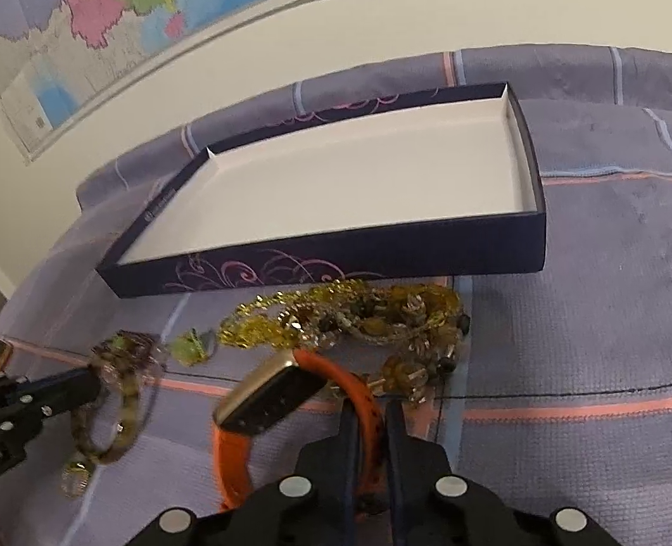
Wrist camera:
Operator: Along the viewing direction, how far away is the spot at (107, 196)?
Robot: approx. 22.8 in
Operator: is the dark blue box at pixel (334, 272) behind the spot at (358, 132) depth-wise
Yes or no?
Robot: no
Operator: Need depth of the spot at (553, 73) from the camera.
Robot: approx. 11.7 in
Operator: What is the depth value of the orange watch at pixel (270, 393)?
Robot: approx. 4.5 in
